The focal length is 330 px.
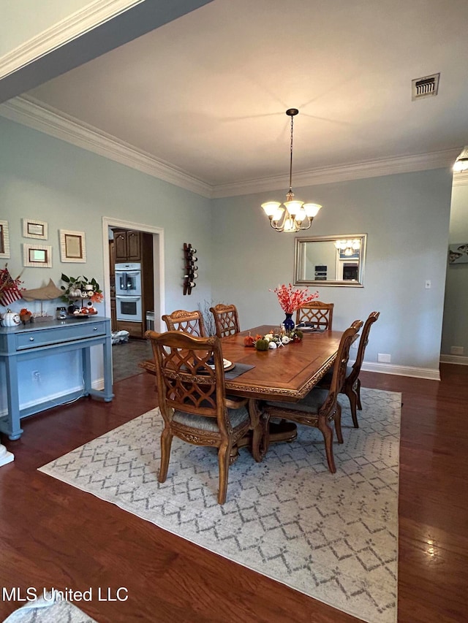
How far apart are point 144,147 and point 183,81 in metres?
1.56

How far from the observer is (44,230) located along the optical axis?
3.19m

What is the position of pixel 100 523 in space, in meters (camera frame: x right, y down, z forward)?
(-0.72, 1.14, 1.75)

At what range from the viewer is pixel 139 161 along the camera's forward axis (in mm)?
4145

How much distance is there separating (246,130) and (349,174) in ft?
6.18

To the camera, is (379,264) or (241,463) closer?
(241,463)

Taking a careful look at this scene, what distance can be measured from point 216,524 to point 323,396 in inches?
41.7

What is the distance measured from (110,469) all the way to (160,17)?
2.52 metres

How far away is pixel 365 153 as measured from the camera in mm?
4102

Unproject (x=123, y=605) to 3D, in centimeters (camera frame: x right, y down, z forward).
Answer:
(-45, 120, 133)

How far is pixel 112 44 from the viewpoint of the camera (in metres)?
1.47

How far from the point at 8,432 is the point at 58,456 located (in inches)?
23.4

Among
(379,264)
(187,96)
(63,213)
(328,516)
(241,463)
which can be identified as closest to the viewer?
(328,516)

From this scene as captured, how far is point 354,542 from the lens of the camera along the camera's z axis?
1624 mm

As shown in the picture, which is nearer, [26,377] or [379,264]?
[26,377]

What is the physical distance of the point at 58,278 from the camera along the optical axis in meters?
3.35

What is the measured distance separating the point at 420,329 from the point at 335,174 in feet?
8.06

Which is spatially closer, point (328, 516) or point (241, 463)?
point (328, 516)

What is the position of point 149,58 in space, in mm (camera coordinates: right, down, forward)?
(-590, -1766, 2271)

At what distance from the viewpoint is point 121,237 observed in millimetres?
6633

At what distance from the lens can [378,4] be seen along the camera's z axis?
1.83 metres

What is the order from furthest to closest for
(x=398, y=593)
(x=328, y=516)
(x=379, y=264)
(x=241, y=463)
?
(x=379, y=264), (x=241, y=463), (x=328, y=516), (x=398, y=593)

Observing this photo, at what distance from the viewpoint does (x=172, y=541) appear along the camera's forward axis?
1.63 meters
